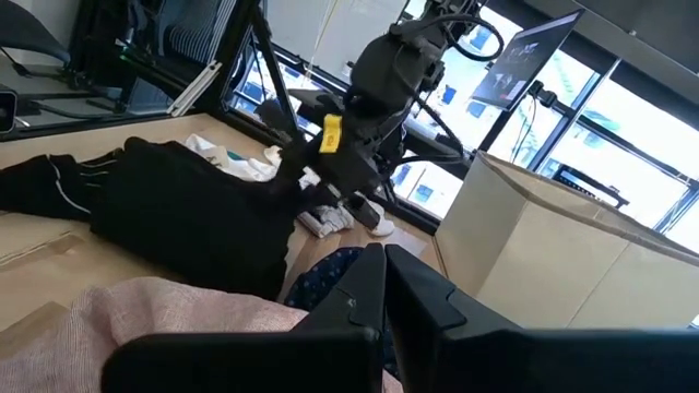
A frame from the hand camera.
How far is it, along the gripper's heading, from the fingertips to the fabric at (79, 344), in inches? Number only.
3
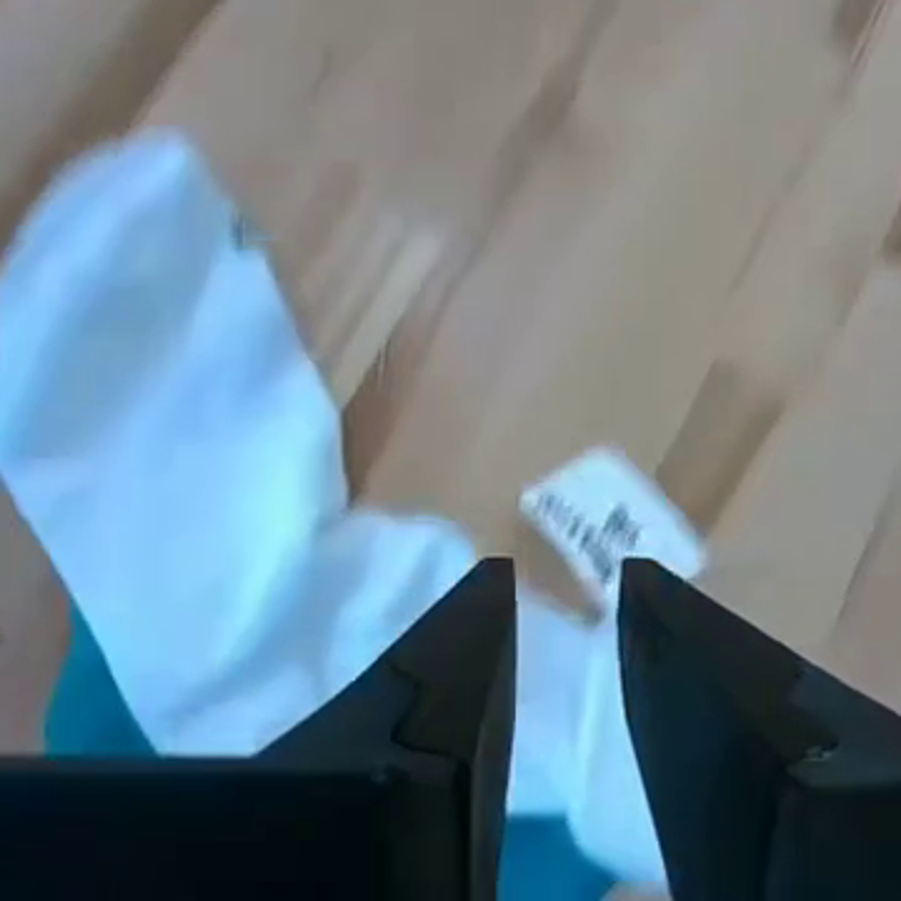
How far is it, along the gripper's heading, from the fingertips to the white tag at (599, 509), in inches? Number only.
5
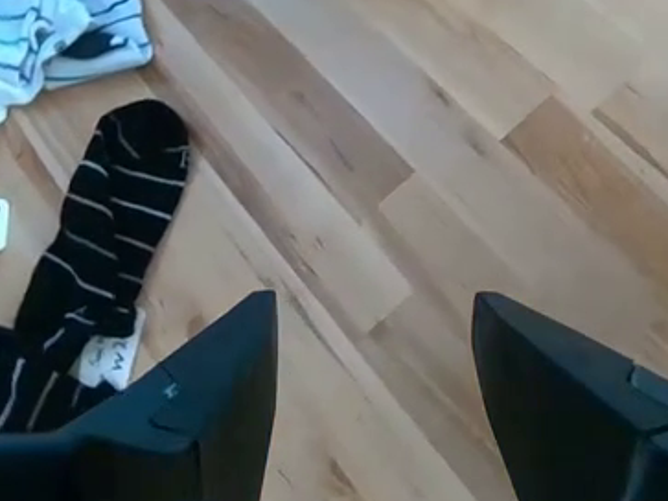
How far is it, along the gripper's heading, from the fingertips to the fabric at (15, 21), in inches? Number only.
13
